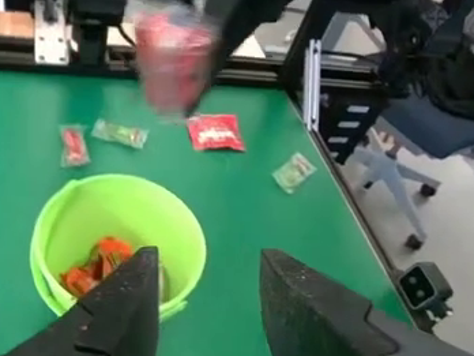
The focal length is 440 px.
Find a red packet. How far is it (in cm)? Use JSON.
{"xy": [214, 130], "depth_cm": 68.3}
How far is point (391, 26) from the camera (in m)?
0.857
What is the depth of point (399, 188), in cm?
182.2
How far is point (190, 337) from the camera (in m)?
0.457
